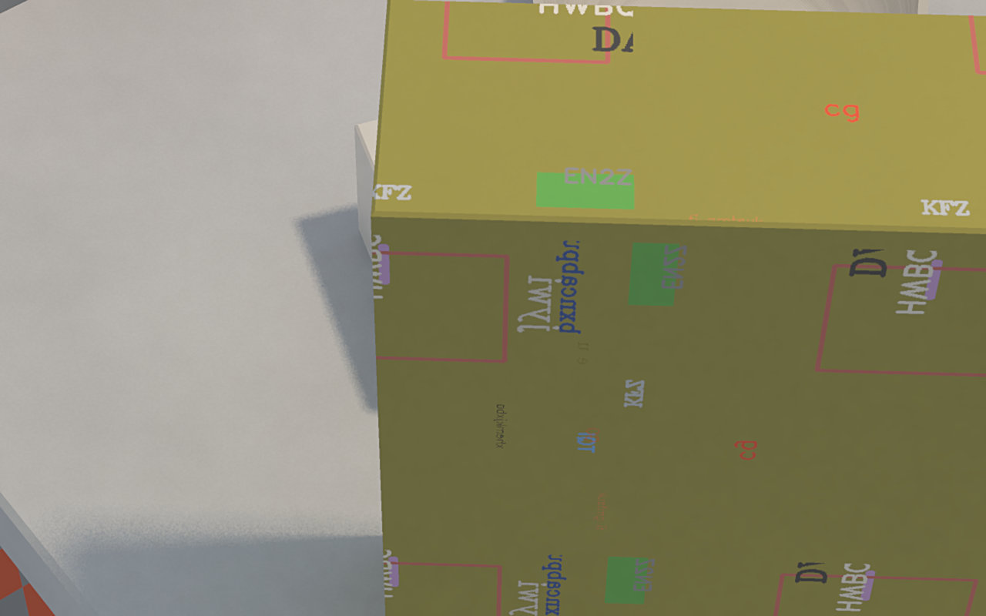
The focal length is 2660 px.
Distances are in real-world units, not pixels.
Report the point-to-point distance between pixel [357, 377] and pixel [892, 434].
~212 mm.

Report the point-to-point distance between pixel [231, 315] and pixel [653, 169].
~253 mm.

Report the point-to-point distance between pixel [895, 343] and pixel [811, 91].
~54 mm.

Give me the depth of pixel [811, 91].
~537 mm.

